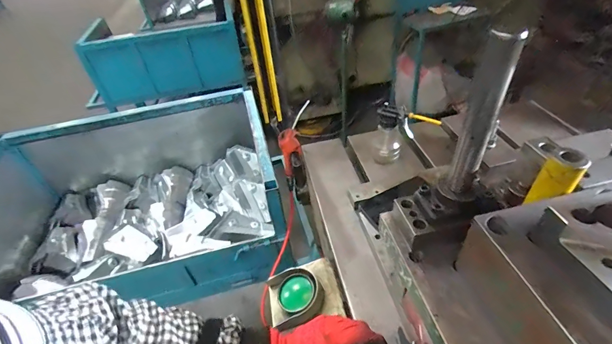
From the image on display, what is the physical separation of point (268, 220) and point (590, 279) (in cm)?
105.0

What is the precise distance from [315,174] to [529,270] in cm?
54.1

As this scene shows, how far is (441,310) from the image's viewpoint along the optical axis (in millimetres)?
393

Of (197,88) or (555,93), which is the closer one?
(555,93)

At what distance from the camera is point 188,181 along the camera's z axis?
4.601 ft

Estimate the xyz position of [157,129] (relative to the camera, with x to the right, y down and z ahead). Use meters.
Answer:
(-0.702, -0.202, 1.474)

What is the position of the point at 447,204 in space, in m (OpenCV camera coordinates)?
(0.191, 0.044, 0.422)

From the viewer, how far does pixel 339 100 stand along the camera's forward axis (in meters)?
2.708

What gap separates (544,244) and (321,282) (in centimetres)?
37.3

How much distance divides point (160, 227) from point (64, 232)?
396 millimetres

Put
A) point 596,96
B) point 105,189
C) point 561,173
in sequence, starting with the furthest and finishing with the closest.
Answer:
point 105,189 → point 596,96 → point 561,173

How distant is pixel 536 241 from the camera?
32.2 cm

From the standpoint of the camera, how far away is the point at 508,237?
347mm

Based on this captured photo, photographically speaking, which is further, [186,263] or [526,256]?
[186,263]

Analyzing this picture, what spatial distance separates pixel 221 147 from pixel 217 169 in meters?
0.123

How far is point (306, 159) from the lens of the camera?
0.850 m

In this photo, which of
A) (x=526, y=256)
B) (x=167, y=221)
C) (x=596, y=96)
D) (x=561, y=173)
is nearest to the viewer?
(x=526, y=256)

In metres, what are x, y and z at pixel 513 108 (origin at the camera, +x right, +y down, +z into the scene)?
(0.666, -0.203, 1.004)

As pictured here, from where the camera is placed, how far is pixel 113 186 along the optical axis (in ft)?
4.545

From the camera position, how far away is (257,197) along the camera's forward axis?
124.8cm

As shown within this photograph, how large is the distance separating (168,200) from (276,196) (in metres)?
0.631

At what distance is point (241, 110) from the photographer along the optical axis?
1351mm
